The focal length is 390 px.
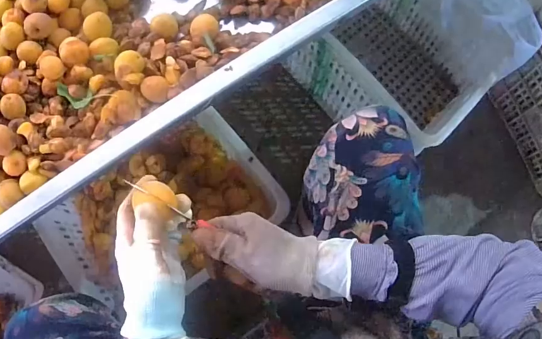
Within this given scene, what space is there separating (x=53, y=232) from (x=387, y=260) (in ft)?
1.772

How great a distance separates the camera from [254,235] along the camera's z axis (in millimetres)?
336

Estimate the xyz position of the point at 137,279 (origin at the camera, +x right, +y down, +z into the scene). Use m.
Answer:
(-0.116, 0.100, 0.323)

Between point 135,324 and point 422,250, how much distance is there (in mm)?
273

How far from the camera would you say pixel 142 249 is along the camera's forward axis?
0.324m

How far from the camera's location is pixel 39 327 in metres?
0.359

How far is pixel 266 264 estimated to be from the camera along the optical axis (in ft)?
1.076

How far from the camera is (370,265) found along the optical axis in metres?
0.337

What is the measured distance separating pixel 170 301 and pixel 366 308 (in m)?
0.224

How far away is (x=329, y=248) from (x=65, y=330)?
30.4cm

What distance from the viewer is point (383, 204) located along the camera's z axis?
1.368 ft

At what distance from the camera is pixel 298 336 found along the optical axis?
403mm

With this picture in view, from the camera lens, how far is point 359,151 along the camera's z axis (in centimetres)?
42.0

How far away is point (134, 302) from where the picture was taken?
0.319 m

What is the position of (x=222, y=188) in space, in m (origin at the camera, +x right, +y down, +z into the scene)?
(-0.085, 0.033, 0.669)

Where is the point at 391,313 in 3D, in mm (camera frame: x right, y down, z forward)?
(148, 161, 412)

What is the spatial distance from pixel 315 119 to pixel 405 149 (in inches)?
19.39
